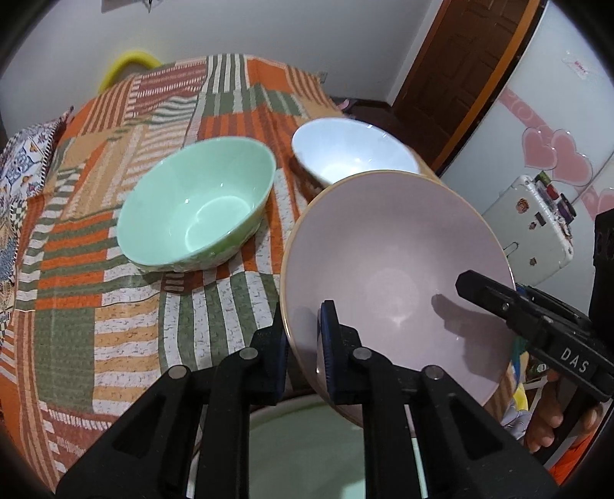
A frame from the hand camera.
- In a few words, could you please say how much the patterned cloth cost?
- Sorry, I can't tell its price.
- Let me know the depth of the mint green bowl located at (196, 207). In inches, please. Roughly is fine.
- 8 in
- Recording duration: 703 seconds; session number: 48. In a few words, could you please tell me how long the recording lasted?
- 703 seconds
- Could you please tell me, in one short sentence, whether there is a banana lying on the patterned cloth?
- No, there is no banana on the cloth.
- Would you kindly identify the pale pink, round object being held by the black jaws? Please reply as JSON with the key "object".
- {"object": "bowl"}
